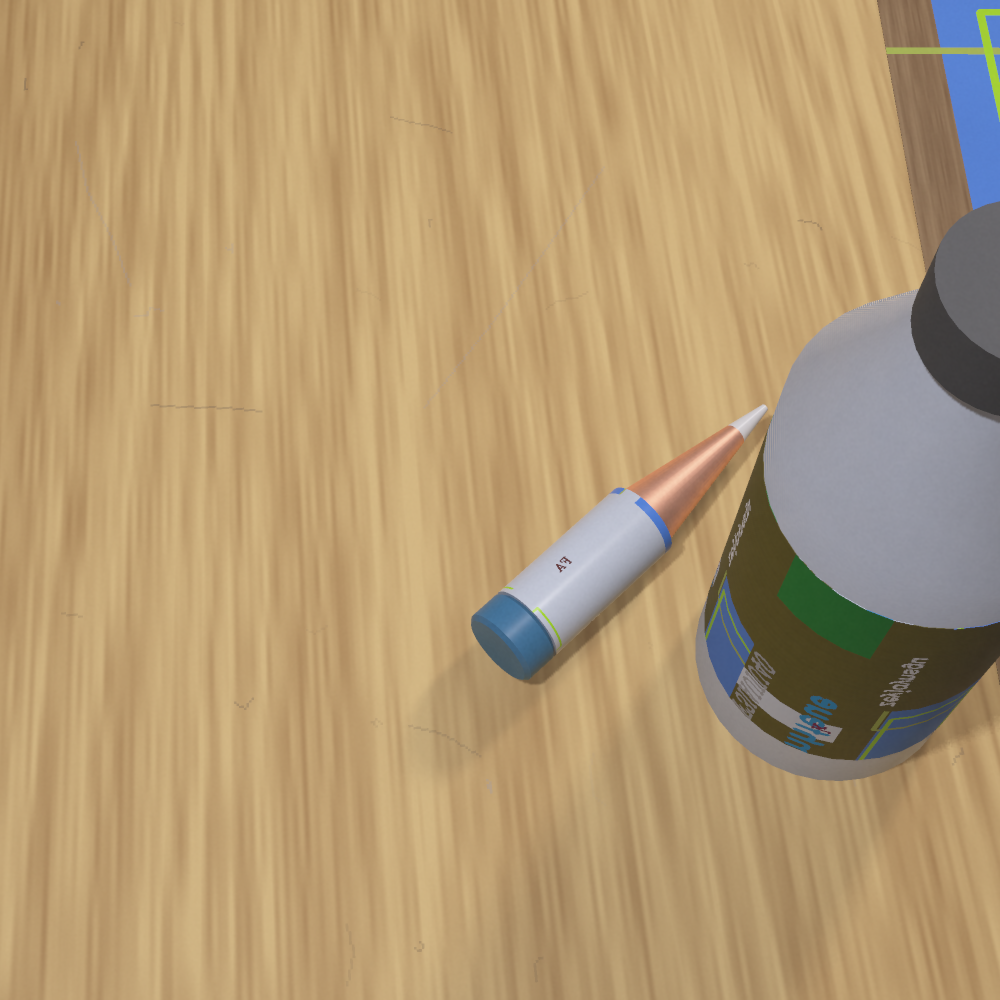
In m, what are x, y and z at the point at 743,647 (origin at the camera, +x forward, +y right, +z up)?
(0.309, 0.049, -0.030)

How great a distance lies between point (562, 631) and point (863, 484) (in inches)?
4.18

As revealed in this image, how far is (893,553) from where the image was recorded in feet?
0.808

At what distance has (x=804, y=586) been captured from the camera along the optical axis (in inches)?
10.62

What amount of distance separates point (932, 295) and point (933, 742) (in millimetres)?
150

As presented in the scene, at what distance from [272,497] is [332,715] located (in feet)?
0.186

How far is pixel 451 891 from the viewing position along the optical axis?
324 mm

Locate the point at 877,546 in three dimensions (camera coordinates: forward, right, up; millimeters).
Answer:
(247, 60, -7)

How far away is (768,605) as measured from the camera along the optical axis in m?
0.287

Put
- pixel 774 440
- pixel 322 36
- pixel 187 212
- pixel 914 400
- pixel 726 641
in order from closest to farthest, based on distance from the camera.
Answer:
1. pixel 914 400
2. pixel 774 440
3. pixel 726 641
4. pixel 187 212
5. pixel 322 36

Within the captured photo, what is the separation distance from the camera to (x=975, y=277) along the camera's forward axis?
8.70 inches

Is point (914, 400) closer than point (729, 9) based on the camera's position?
Yes

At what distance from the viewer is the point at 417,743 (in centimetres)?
33.9

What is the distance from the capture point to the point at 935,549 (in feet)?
0.798

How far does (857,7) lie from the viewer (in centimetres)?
44.2

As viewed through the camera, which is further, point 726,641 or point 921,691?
point 726,641

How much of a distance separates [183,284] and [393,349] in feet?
0.187
